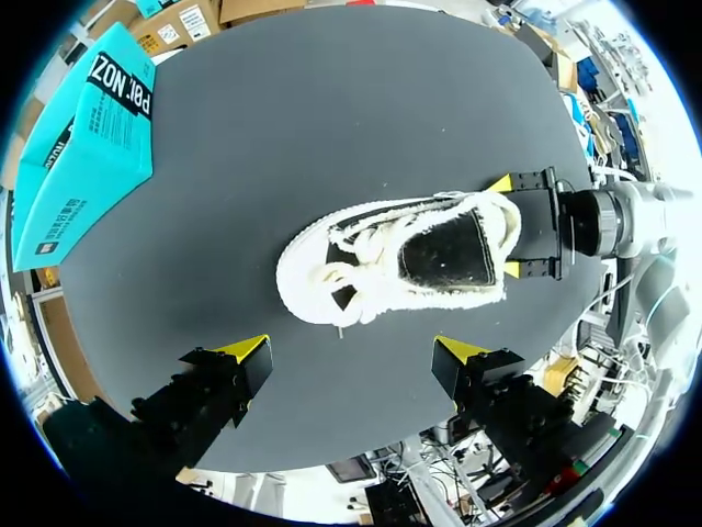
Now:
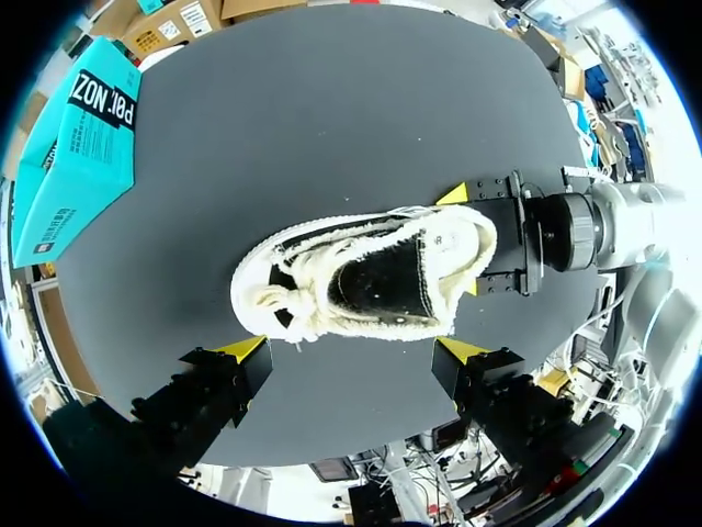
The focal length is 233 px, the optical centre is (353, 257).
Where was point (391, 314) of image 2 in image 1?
[451, 285]
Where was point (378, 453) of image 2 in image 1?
[395, 450]
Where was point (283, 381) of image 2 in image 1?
[323, 375]
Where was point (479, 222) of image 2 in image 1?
[505, 206]
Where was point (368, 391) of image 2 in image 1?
[407, 378]
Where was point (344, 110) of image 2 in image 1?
[379, 102]
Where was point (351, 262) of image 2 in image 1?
[417, 235]
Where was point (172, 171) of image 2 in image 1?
[199, 159]
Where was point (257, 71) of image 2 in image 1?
[287, 62]
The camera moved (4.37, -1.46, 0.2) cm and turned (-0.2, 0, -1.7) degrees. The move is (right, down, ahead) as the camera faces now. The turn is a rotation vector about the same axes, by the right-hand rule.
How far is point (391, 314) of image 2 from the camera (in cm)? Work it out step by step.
Same point in image 1: (451, 285)
Lens distortion: too large to triangulate
Estimated depth ≈ 14.2 cm
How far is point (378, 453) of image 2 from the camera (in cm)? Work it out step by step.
Same point in image 1: (395, 450)
Lens distortion: too large to triangulate
Estimated depth ≈ 84.0 cm
